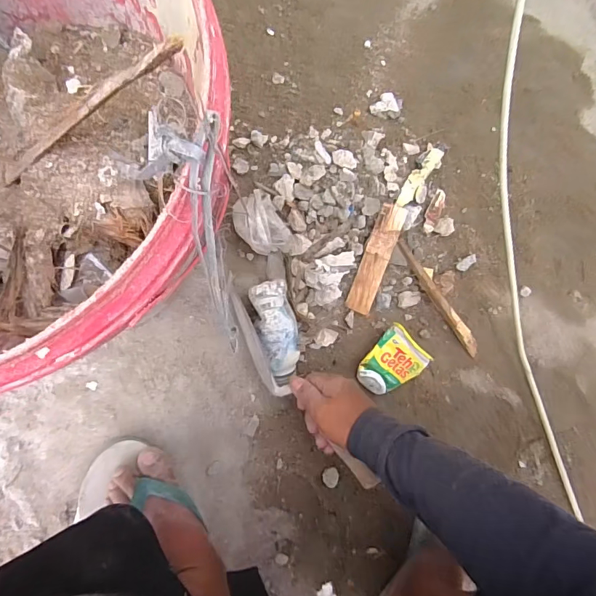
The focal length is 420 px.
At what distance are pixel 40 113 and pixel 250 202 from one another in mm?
261

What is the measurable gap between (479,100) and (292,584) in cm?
72.9

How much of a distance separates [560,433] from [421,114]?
1.696 feet

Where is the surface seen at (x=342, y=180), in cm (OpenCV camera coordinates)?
(5.8, -15.3, 54.3)

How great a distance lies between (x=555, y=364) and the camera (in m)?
0.63

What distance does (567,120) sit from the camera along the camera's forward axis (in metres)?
0.64

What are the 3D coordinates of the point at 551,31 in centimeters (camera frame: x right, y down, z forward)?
(39.2, -41.3, 64.6)

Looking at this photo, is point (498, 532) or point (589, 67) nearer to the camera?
point (498, 532)

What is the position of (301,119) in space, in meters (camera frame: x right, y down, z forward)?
(0.005, -0.248, 0.579)

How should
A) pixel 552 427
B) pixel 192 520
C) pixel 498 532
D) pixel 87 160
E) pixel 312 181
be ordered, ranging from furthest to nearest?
pixel 552 427, pixel 312 181, pixel 192 520, pixel 498 532, pixel 87 160

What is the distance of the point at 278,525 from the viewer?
22.00 inches

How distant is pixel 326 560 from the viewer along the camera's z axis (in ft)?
1.88

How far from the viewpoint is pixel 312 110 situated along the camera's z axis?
22.82 inches

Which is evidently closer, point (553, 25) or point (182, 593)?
point (182, 593)

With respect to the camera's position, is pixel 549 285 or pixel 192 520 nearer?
pixel 192 520

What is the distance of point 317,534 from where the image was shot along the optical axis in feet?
1.87

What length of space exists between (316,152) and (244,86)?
0.461 ft

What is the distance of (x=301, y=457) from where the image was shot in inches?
22.36

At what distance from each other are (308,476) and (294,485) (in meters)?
0.02

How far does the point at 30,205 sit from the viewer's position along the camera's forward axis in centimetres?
28.6

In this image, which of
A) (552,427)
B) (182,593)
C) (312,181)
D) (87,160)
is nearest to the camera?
(87,160)

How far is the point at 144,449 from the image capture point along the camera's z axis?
49.9 centimetres

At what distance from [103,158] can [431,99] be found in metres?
0.50
